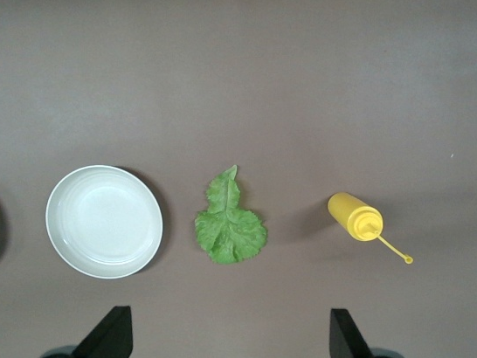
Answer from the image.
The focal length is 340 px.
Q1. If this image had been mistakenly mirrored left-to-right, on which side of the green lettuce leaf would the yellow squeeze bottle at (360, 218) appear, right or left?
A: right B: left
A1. B: left

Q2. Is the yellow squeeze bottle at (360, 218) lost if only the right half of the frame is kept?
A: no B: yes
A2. A: no

